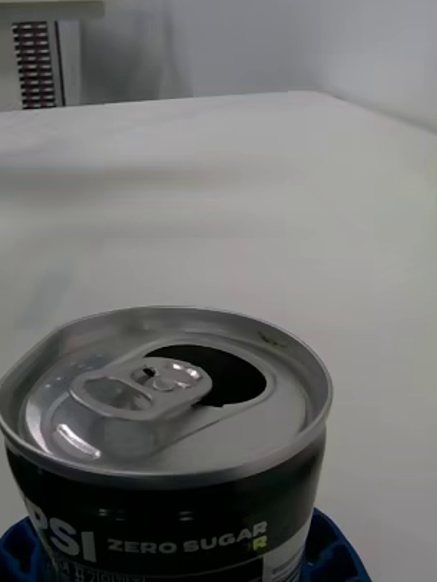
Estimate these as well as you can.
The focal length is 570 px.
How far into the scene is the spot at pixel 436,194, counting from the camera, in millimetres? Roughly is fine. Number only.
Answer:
513
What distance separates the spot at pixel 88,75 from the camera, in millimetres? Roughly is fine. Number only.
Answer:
2543
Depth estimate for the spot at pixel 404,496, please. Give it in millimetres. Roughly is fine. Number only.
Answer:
210
